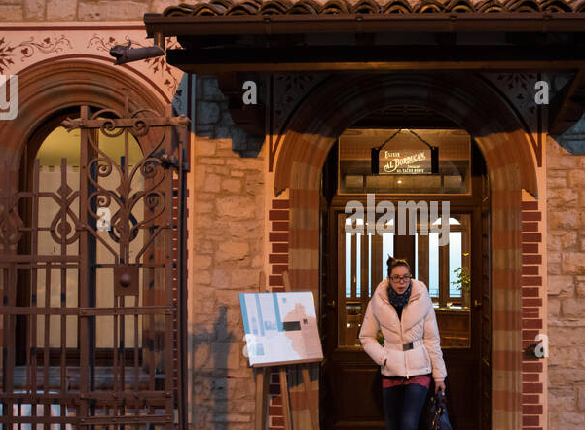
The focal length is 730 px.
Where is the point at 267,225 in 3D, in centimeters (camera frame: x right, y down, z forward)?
(-21, 10, 685)

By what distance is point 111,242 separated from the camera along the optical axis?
25.5ft

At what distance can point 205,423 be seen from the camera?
6.71 metres

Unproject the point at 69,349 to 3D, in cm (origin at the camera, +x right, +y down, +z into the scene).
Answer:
(-203, 126, 707)

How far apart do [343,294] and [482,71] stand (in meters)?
2.73

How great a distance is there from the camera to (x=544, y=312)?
6362 mm

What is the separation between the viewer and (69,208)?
4142 mm

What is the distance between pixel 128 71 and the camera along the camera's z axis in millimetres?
7135

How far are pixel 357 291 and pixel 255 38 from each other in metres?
3.03

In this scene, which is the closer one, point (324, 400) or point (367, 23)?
point (367, 23)

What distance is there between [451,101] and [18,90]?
13.2 feet

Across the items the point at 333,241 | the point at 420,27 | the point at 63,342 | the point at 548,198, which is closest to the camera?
the point at 63,342

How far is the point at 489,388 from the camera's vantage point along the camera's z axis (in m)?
6.81

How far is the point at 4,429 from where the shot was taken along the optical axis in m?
4.17

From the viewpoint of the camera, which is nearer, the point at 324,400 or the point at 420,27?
the point at 420,27

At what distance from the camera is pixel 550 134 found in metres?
6.53

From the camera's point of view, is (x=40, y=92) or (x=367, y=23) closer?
(x=367, y=23)

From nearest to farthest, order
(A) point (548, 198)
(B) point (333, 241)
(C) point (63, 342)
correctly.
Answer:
(C) point (63, 342) < (A) point (548, 198) < (B) point (333, 241)

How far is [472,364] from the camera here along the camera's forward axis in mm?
7553

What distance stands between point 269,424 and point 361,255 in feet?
6.90

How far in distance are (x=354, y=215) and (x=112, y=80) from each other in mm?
2688

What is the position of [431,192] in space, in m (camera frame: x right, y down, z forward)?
(1.50, -0.24, 7.72)

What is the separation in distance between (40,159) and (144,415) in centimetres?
424
